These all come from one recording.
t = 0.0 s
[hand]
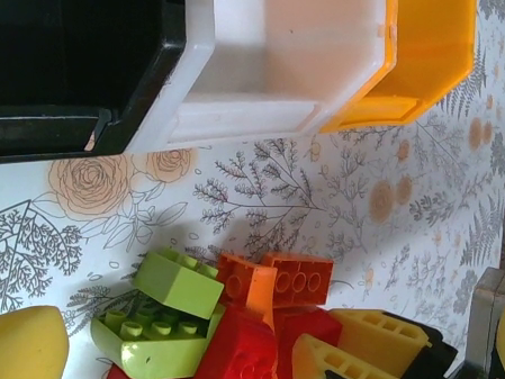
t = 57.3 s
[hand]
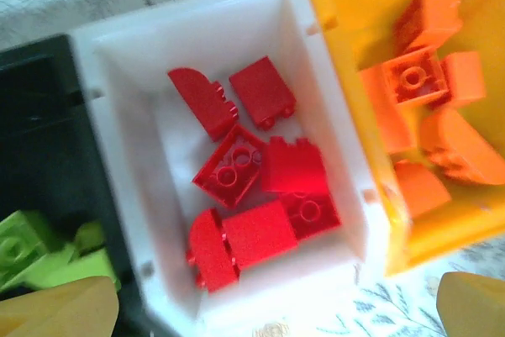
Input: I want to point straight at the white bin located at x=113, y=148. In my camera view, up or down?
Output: up
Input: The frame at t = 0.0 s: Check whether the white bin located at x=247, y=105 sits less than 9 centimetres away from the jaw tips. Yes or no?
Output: no
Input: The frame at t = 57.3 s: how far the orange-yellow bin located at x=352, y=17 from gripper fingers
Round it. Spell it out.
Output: nineteen centimetres
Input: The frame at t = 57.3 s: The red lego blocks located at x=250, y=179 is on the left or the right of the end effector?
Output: left
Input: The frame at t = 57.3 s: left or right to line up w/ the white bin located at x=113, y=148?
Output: left
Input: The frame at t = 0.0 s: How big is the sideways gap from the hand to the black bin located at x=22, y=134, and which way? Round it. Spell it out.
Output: left: nine centimetres
